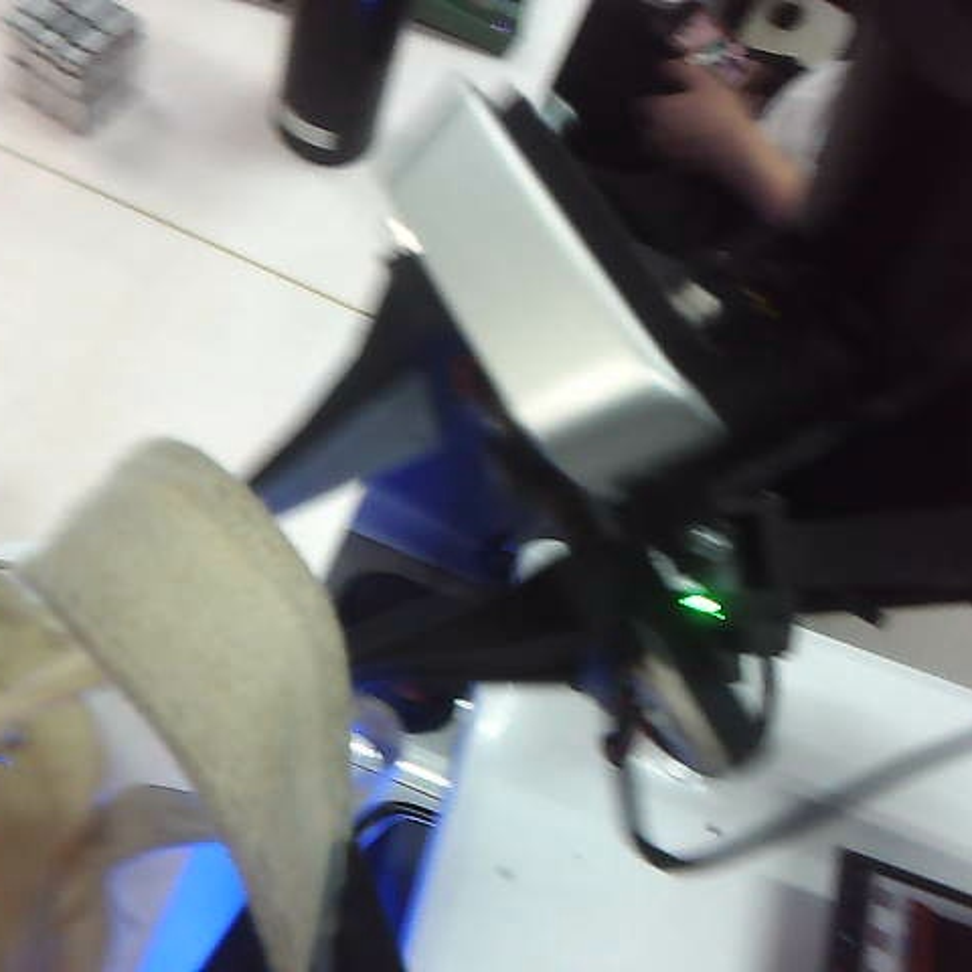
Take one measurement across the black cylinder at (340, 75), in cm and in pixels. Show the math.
Actual span ~ 6.0 cm
Edges: (289, 62), (383, 86)
Span in the image = sqrt((383 - 289)**2 + (86 - 62)**2) = 97 px
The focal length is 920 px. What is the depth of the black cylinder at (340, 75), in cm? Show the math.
Distance = focal length * actual span / span in the image = 920 * 6.0 / 97 = 56.9 cm
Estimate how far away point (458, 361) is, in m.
0.242
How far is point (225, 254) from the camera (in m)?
0.584
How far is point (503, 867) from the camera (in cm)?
47.4
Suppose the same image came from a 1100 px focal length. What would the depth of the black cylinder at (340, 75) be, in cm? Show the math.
Distance = focal length * actual span / span in the image = 1100 * 6.0 / 97 = 68.0 cm
